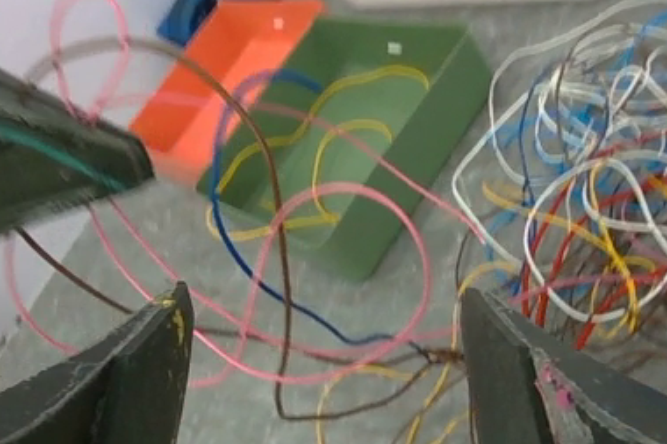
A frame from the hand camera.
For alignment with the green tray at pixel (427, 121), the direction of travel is right.
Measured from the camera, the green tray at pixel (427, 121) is 49.2 cm away.
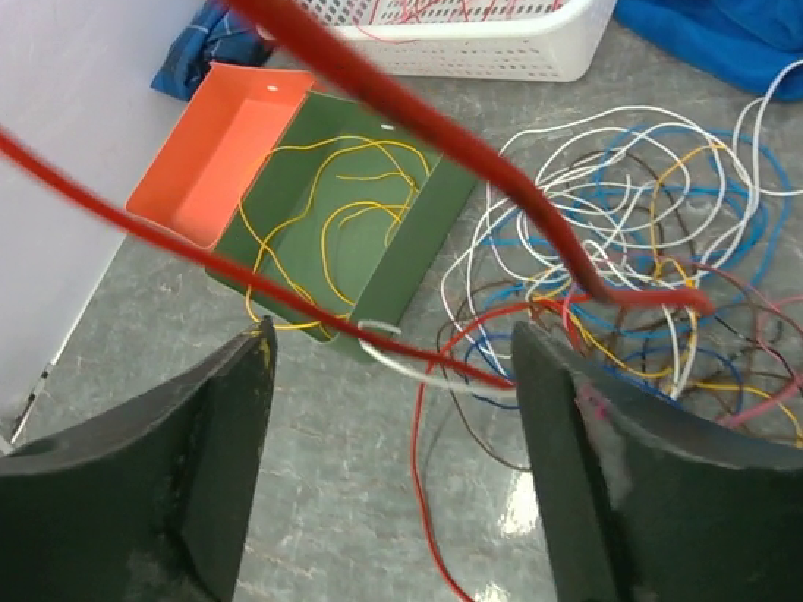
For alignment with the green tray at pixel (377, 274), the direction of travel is left.
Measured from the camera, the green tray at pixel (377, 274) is 41.5 cm away.
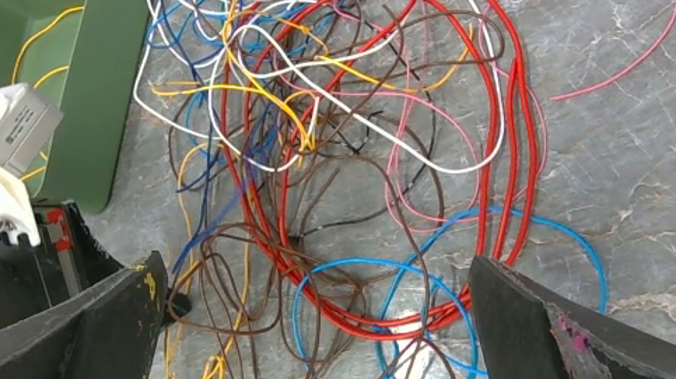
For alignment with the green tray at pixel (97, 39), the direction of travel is left.
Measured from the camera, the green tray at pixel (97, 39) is 40.9 cm away.
